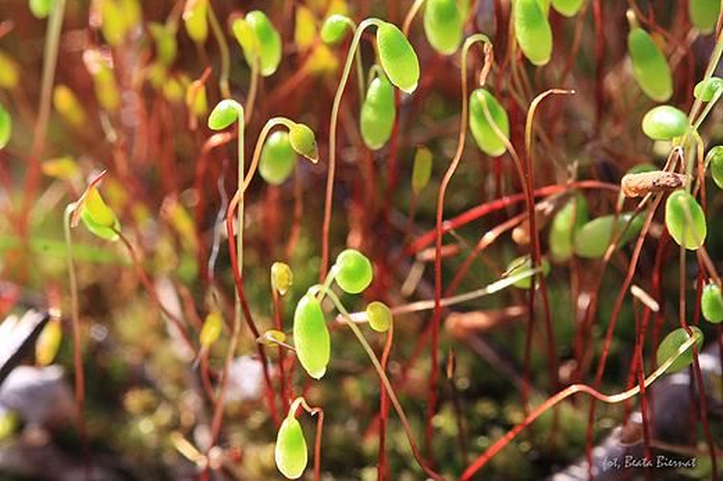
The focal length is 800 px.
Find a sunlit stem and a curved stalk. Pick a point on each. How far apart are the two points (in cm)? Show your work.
Sunlit stem: pixel (438, 228), depth ≈ 3.0 cm
Curved stalk: pixel (332, 146), depth ≈ 2.9 cm
Offset across the image ≈ 0.5 cm
Depth offset = 3.0 − 2.9 = 0.1 cm
Total distance = √(offset across the image² + depth offset²) = √(0.5² + 0.1²) = 0.5 cm
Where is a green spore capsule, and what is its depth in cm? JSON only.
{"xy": [312, 337], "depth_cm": 2.6}
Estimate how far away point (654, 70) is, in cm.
3.2
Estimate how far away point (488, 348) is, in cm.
4.0
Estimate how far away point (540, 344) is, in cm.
3.9
